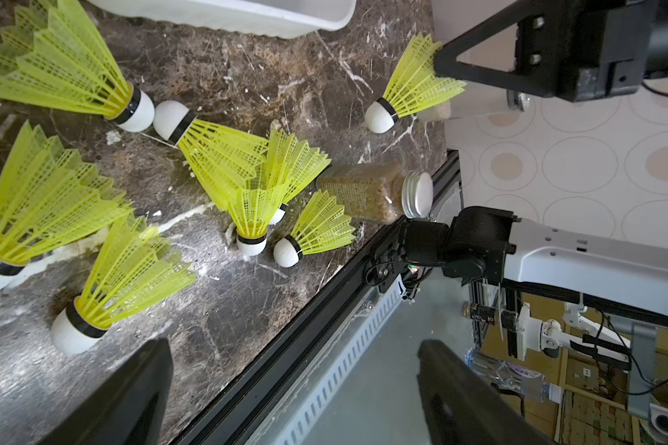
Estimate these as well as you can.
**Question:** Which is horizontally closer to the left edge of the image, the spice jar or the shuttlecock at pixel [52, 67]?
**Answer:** The shuttlecock.

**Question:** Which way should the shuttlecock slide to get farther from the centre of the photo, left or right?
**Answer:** Left.

